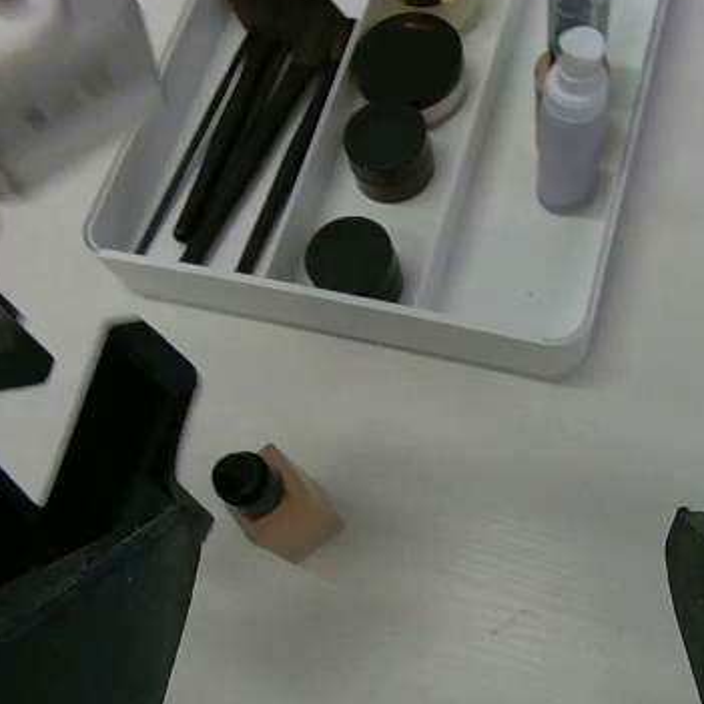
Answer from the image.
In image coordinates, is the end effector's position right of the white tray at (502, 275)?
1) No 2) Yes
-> 1)
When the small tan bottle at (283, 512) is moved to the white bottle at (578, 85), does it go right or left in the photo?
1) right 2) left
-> 1)
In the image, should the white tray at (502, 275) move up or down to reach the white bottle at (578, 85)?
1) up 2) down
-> 1)
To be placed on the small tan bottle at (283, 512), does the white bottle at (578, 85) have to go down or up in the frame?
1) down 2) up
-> 1)
